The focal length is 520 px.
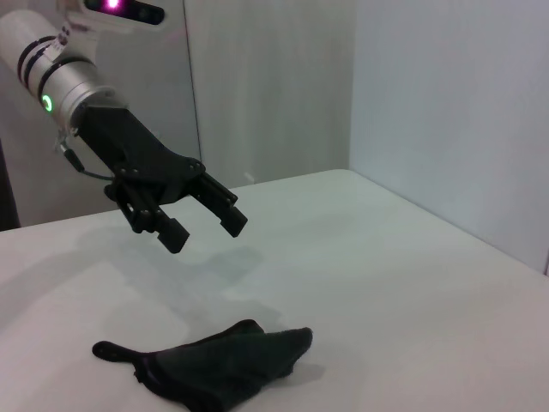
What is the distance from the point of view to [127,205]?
0.412 meters

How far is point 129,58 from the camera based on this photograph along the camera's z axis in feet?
5.354

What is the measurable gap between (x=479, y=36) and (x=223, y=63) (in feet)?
3.576

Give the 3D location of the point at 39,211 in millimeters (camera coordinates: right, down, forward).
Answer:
(-778, 13, 1699)

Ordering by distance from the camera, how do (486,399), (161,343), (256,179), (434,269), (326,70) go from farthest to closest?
(256,179) → (326,70) → (434,269) → (161,343) → (486,399)

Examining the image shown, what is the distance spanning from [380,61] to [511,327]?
393 mm

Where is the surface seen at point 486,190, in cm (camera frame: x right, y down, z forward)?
(23.4, -1.9, 59.2)

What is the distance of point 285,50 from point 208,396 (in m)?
0.998

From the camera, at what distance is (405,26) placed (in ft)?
2.143

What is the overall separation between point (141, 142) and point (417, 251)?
1.109 ft

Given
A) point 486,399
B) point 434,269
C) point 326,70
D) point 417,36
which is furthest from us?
point 326,70

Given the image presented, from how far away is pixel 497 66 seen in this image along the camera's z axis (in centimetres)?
54.2

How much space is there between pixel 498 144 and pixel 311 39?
2.201 feet

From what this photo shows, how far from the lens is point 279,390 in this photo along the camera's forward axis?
40.4cm

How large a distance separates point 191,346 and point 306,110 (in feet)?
2.904

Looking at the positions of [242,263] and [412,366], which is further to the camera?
[242,263]

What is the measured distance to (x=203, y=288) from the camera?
531 mm

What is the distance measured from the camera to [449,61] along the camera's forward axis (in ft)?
1.963

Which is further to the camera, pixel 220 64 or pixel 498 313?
pixel 220 64

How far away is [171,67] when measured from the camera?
1.699m

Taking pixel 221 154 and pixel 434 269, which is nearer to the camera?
pixel 434 269

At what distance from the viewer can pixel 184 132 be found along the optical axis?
5.914 feet

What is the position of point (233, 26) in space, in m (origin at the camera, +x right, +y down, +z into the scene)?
(-0.127, -0.496, 1.428)
